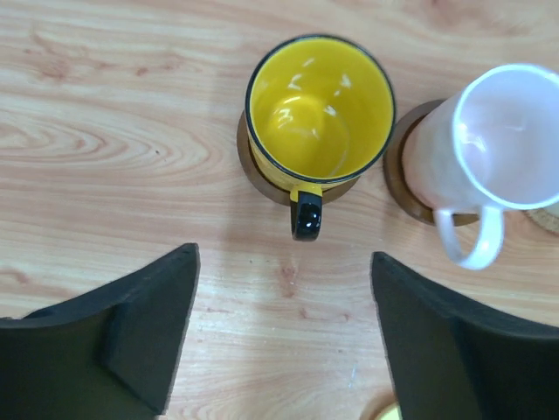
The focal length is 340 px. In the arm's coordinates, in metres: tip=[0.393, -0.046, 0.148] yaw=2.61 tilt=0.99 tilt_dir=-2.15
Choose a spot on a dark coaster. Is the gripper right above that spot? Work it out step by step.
Dark coaster: pixel (393, 170)
Spot straight below the gripper: (272, 254)
Offset right in the picture: about 0.099 m
Offset up in the picture: about 0.072 m
Picture right, in the arm's axes = (cos(yaw), sin(yaw)) = (cos(2.61), sin(2.61)) = (-0.862, 0.507)
Picture up, in the arm's axes = (-sin(yaw), cos(yaw)) = (-0.507, -0.862)
Move = offset right * picture right + offset up * picture up = 0.099 * (-0.862, 0.507) + 0.072 * (-0.507, -0.862) = (-0.122, -0.012) m
Goal = tip + move = (0.393, -0.046) + (-0.122, -0.012) = (0.271, -0.058) m
Distance to move = sqrt((-0.122)^2 + (-0.012)^2) = 0.123 m
Lined up (within 0.02 m)? 0.123 >= 0.02, so no
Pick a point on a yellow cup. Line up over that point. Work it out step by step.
Yellow cup: pixel (320, 104)
Spot straight below the gripper: (272, 254)
Offset right in the picture: about 0.035 m
Offset up in the picture: about 0.122 m
Picture right, in the arm's axes = (cos(yaw), sin(yaw)) = (cos(2.61), sin(2.61)) = (-0.862, 0.507)
Picture up, in the arm's axes = (-sin(yaw), cos(yaw)) = (-0.507, -0.862)
Move = offset right * picture right + offset up * picture up = 0.035 * (-0.862, 0.507) + 0.122 * (-0.507, -0.862) = (-0.092, -0.087) m
Goal = tip + move = (0.393, -0.046) + (-0.092, -0.087) = (0.301, -0.133) m
Distance to move = sqrt((-0.092)^2 + (-0.087)^2) = 0.127 m
Lined up before the move (within 0.02 m)? 0.127 >= 0.02, so no
